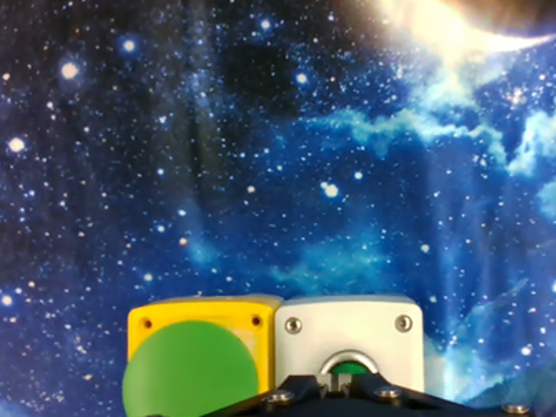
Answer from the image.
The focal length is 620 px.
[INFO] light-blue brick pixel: not visible
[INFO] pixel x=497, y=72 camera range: 357 mm
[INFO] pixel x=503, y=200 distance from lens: 352 mm
